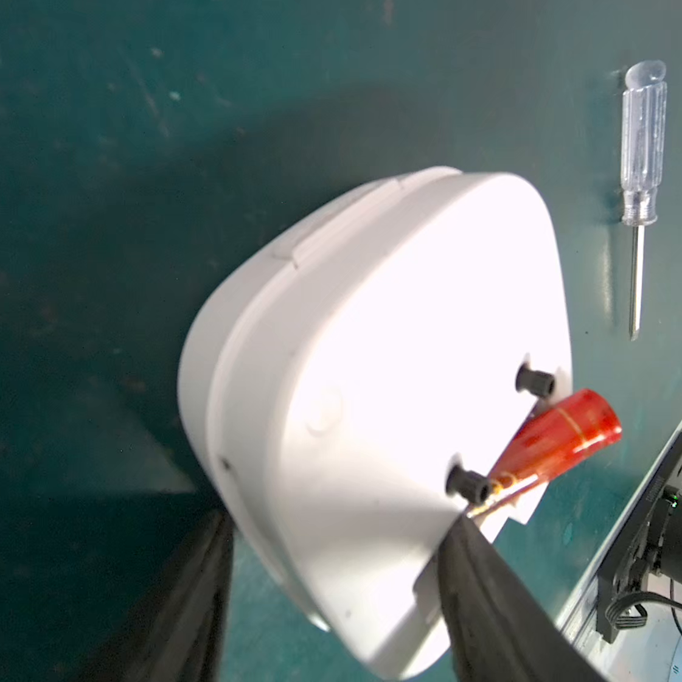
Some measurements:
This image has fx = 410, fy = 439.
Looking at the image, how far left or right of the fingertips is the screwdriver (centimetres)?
15.0 cm to the right.
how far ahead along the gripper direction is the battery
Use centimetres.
About 1.7 cm.
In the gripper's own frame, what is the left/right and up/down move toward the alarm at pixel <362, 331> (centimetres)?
0.4 cm to the right / 5.4 cm up.
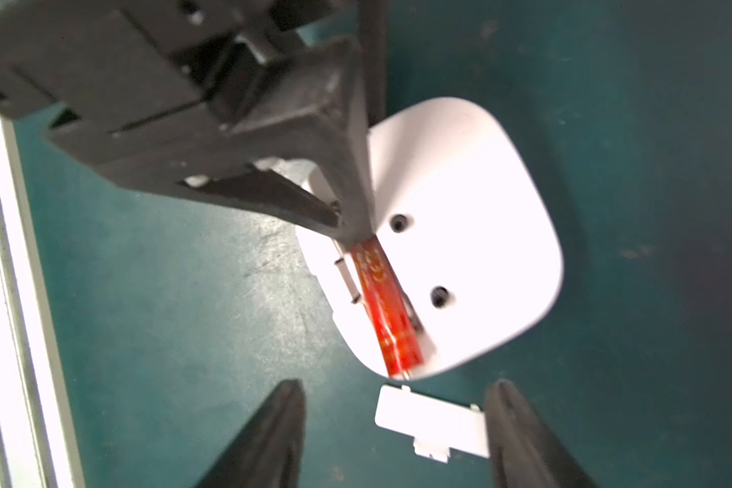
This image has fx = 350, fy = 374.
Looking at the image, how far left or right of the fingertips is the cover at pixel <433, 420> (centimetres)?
2.1 cm to the right.
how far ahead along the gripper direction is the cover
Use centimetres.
About 4.9 cm.
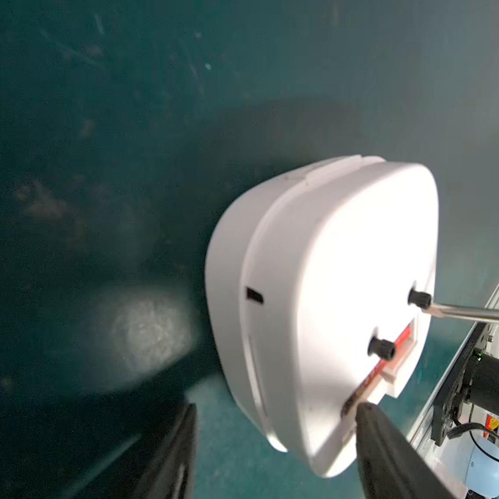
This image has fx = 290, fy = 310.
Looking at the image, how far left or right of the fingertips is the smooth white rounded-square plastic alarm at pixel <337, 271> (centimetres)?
1.4 cm to the right.
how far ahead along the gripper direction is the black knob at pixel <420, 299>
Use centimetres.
About 2.7 cm.
